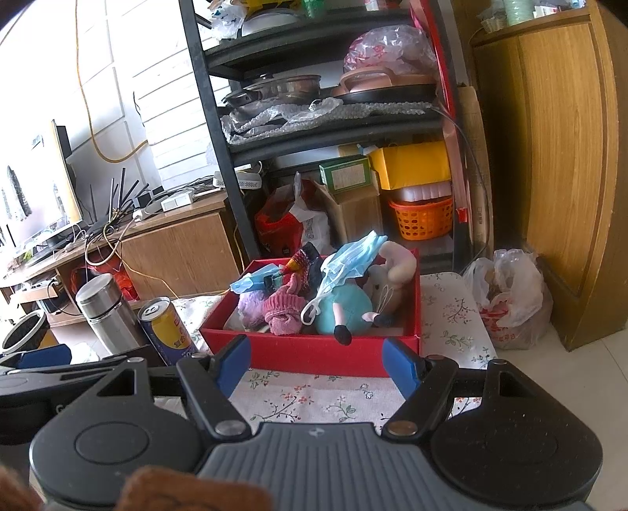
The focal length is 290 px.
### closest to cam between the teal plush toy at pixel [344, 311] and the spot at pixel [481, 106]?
The teal plush toy at pixel [344, 311]

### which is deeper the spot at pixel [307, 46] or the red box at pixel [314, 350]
The spot at pixel [307, 46]

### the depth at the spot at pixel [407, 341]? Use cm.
28.0 cm

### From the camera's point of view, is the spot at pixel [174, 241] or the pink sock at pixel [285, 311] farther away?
The spot at pixel [174, 241]

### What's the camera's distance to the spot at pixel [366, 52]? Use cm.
48.4 cm

